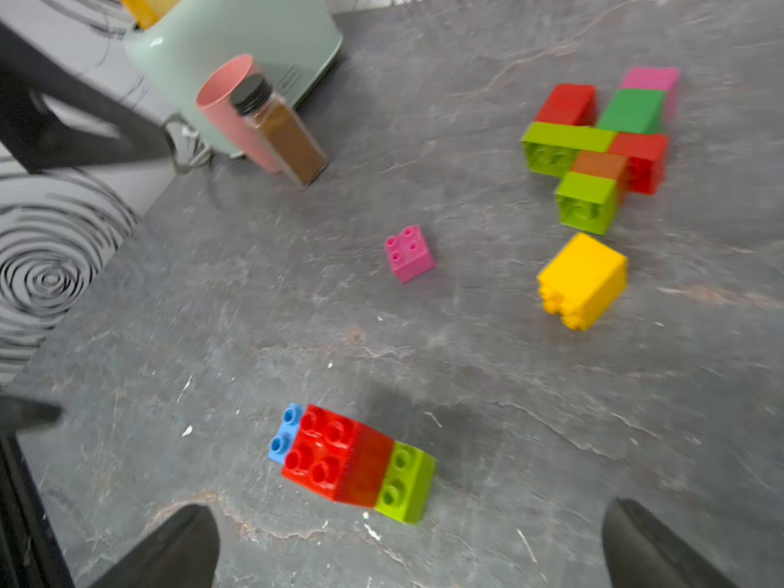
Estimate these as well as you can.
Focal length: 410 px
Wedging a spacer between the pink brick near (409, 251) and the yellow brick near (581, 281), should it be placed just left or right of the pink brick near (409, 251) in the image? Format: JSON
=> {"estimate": "right"}
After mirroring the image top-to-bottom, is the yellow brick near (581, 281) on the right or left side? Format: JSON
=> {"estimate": "right"}
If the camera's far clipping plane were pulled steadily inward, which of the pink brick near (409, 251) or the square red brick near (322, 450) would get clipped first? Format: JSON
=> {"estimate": "the pink brick"}
